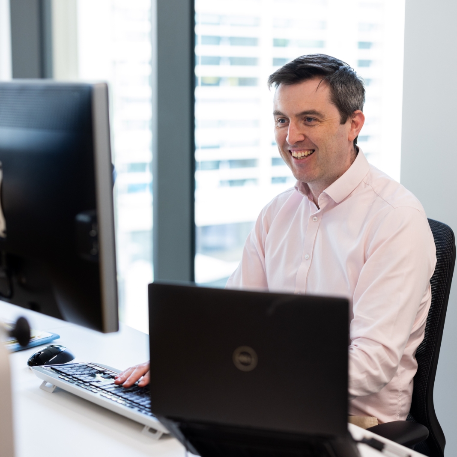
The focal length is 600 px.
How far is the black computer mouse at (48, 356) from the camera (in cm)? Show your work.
Edges: (27, 361), (74, 357)
True span ≈ 10.8 cm
Span in pixels = √((74 − 27)² + (361 − 357)²) = 47 px
Depth = focal length × true span / span in pixels = 600 × 10.8 / 47 = 137.9 cm
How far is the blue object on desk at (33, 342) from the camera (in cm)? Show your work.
Edges: (6, 348), (58, 334)
True span ≈ 14.0 cm
Span in pixels = √((58 − 6)² + (348 − 334)²) = 54 px
Depth = focal length × true span / span in pixels = 600 × 14.0 / 54 = 155.6 cm
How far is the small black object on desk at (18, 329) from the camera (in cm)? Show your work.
Edges: (25, 317), (11, 336)
True span ≈ 3.7 cm
Span in pixels = √((25 − 11)² + (336 − 317)²) = 24 px
Depth = focal length × true span / span in pixels = 600 × 3.7 / 24 = 92.5 cm
